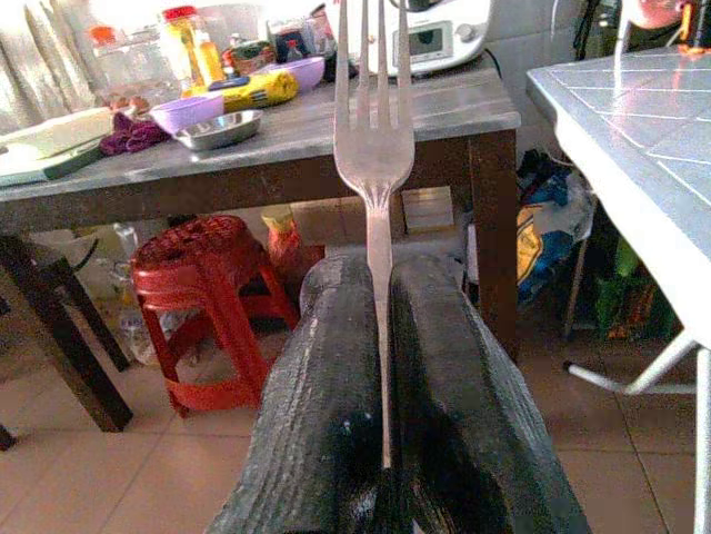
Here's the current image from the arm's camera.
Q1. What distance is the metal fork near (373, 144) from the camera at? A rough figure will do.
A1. ~131 mm.

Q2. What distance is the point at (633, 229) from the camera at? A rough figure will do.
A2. ~320 mm.

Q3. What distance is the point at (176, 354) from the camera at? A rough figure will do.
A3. ~1183 mm.

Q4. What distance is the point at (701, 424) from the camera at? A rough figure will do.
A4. ~635 mm.

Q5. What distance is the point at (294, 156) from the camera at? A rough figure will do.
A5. ~620 mm.

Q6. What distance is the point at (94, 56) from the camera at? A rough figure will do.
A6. ~1290 mm.

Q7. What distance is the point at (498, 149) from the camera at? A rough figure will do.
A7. ~580 mm.

